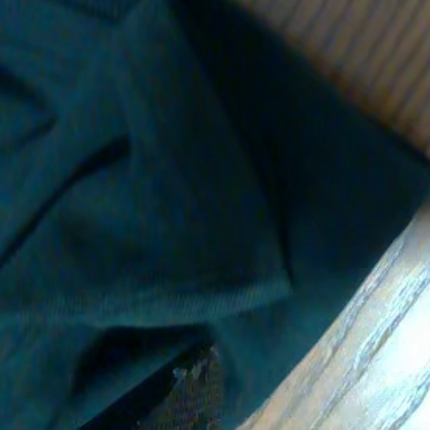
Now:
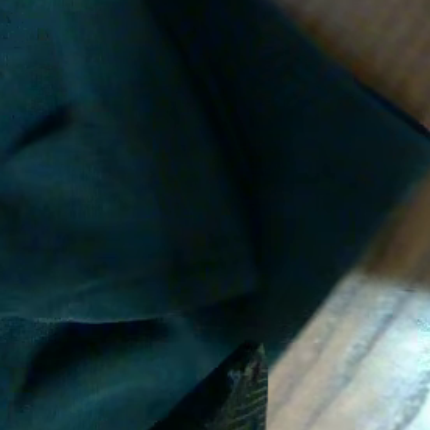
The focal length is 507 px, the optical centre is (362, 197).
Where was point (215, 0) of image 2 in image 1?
[248, 49]
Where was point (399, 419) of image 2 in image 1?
[407, 407]
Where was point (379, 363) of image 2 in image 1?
[388, 359]
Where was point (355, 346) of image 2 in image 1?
[369, 344]
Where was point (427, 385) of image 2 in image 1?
out of view
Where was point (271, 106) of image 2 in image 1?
[296, 139]
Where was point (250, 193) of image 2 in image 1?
[278, 213]
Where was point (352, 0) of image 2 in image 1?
[366, 49]
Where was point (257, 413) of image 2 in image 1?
on the gripper
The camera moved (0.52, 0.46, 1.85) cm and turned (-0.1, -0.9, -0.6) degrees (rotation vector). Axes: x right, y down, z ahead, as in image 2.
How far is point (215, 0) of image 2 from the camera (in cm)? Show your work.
Same point in image 1: (248, 49)
Lens distortion: small
Corrected for the turn = (248, 49) rotated by (0.1, 0.9, 0.6) degrees = (258, 47)
Parallax in y = 47 − 0 = 47 px
Pixels from centre = 47 − 197 = -150 px
Depth = (focal length × move down − pixels from centre × move ahead) ÷ parallax = (507 × 0.46 − (-150) × 1.85) ÷ 47 = (233.22 − (-277.5)) ÷ 47 = 510.72 ÷ 47 = 10.9 cm
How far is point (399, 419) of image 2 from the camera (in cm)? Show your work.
Same point in image 1: (407, 407)
Lens distortion: small
Corrected for the turn = (407, 407) rotated by (0.1, 0.9, 0.6) degrees = (413, 407)
Parallax in x = 413 − 399 = 14 px
Pixels from centre = 413 − 362 = 51 px
Depth = (focal length × move right − pixels from centre × move ahead) ÷ parallax = (507 × 0.52 − 51 × 1.85) ÷ 14 = (263.64 − 94.35) ÷ 14 = 169.29 ÷ 14 = 12.1 cm
